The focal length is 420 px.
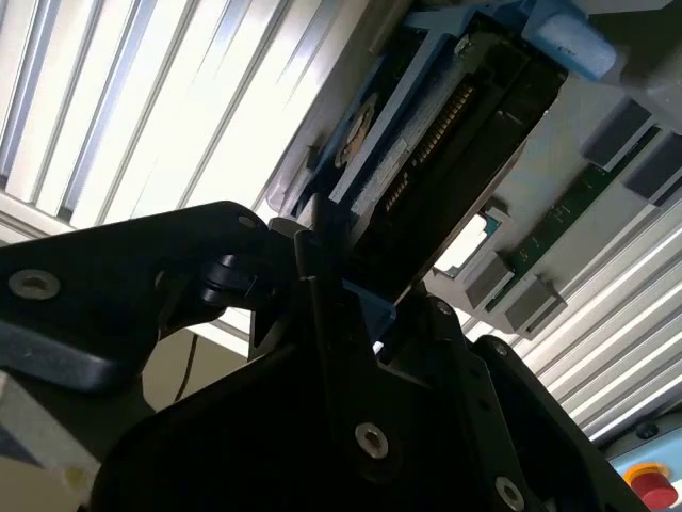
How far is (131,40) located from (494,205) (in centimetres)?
22.3

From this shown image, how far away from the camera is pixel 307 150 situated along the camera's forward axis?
24.3 centimetres

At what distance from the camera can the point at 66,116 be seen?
239 millimetres

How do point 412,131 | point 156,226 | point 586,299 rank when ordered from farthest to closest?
point 586,299, point 412,131, point 156,226

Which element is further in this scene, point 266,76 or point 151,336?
point 266,76

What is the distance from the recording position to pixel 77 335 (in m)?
0.063

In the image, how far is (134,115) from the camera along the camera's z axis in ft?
0.784

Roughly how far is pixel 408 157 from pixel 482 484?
8.0 cm

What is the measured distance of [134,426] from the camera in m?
0.061

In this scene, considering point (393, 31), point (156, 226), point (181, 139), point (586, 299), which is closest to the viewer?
point (156, 226)

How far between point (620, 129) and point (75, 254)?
262 mm

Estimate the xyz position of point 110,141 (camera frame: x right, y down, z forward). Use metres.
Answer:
(-0.135, -0.067, 0.246)

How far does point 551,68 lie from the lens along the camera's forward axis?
103mm

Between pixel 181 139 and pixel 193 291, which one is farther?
pixel 181 139

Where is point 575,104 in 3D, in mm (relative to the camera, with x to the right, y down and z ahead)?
(129, -83, 229)

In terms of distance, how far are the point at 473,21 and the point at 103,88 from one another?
208 mm

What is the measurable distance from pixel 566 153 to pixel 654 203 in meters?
0.057

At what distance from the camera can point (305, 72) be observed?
22.7 centimetres

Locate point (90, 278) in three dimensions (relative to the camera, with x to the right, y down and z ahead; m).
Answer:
(-0.044, 0.004, 0.073)

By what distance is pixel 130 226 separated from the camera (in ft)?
0.288

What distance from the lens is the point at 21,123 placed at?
0.241 meters

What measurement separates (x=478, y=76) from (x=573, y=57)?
22mm

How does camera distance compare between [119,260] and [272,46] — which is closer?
[119,260]
